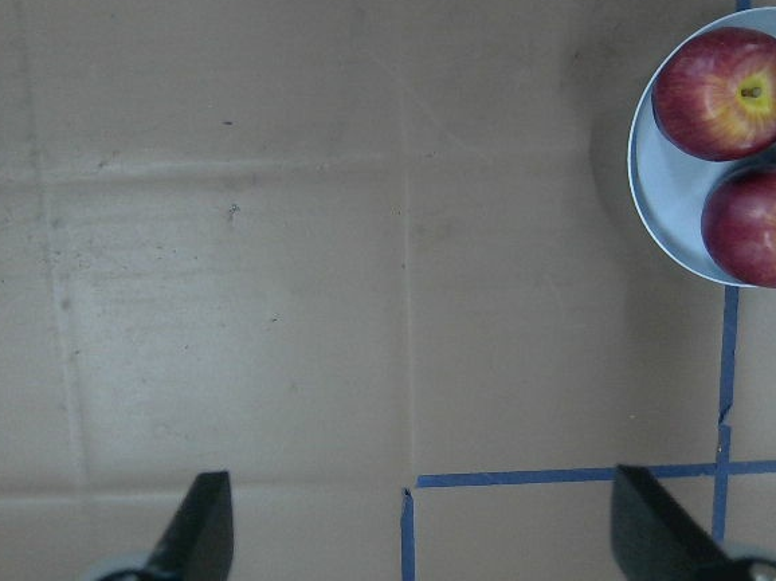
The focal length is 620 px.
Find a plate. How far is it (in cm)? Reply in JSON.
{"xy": [671, 181], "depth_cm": 42.7}
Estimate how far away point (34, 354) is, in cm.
44.7
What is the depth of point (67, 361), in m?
0.45
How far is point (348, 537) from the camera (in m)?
0.47
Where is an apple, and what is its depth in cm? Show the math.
Pixel: (725, 91)
Edge pixels: (725, 27), (725, 160)
Span in the image = 160 − 27 = 133 px
Physical span ≈ 7.7 cm
Depth = focal length × physical span / span in the image = 620 × 7.7 / 133 = 35.9 cm
